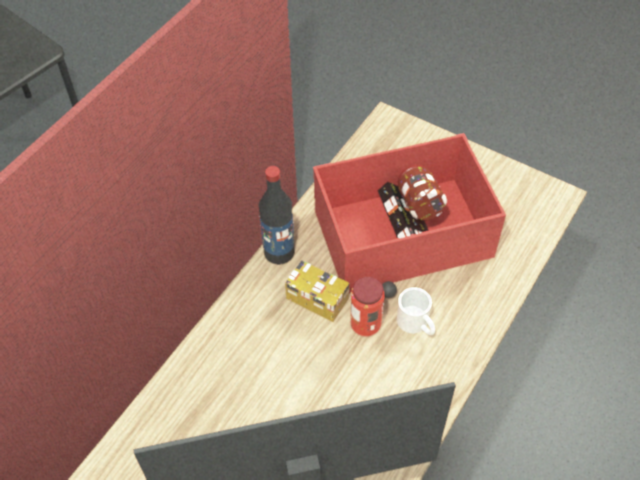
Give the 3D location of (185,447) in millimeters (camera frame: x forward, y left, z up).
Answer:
(1349, 212, -328)

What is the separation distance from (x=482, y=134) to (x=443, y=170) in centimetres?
127.7

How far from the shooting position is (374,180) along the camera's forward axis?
2116 millimetres

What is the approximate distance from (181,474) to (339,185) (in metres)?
0.890

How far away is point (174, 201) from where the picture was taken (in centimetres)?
226.7

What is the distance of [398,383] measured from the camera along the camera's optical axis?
1875 millimetres

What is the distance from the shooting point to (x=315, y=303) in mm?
1943

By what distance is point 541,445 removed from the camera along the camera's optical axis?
2.616 meters

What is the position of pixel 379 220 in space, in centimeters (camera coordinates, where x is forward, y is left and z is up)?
(213.4, -14.9, 4.9)

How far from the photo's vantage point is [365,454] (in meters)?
1.543

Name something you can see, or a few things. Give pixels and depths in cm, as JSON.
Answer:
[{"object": "bottle", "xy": [276, 221], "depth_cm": 192.2}, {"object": "mug", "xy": [415, 311], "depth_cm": 197.7}]

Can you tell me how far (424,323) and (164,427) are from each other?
0.615 metres

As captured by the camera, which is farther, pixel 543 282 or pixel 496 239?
pixel 543 282

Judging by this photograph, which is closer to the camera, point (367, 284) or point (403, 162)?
point (367, 284)

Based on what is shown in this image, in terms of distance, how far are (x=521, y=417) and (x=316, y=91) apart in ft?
5.190

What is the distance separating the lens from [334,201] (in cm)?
213.8

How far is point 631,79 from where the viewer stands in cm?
354.6

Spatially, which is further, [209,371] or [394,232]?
[394,232]
